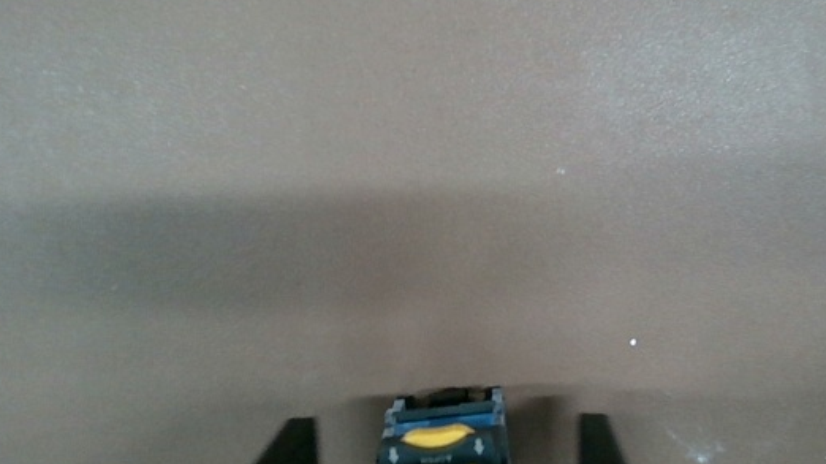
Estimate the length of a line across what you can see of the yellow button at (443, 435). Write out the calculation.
True span ≈ 1.6 cm
Edges: (402, 441), (473, 432)
Span in pixels = √((473 − 402)² + (441 − 432)²) = 72 px
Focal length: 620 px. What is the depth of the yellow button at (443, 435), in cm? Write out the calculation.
Distance from the camera = focal length × true span / span in pixels = 620 × 1.6 / 72 = 13.8 cm
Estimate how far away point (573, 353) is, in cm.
16.9
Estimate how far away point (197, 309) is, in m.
0.17
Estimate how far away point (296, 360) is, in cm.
16.8
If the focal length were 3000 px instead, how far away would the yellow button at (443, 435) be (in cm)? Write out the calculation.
Distance from the camera = focal length × true span / span in pixels = 3000 × 1.6 / 72 = 66.7 cm
